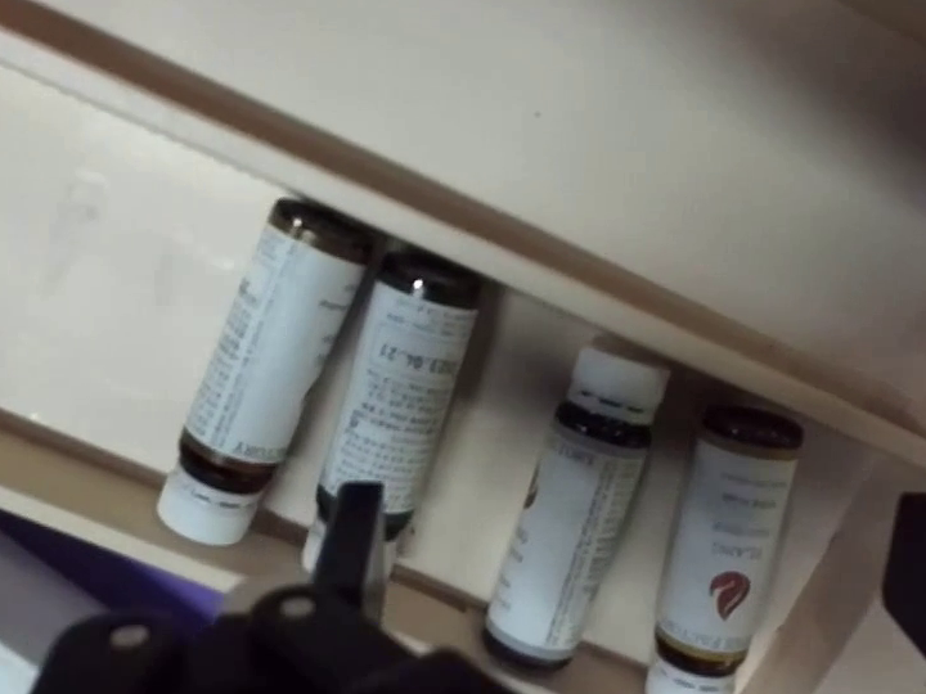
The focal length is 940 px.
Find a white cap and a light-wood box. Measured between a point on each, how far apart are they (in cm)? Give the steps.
White cap: pixel (206, 513), depth ≈ 21.7 cm
Light-wood box: pixel (760, 162), depth ≈ 22.0 cm
Gap across the image ≈ 15.2 cm
Depth gap = 22.0 − 21.7 = 0.3 cm
Total distance = √(gap across the image² + depth gap²) = √(15.2² + 0.3²) = 15.2 cm
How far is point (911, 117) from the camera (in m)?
0.22
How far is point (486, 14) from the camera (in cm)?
20.7
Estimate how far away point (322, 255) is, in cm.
20.1
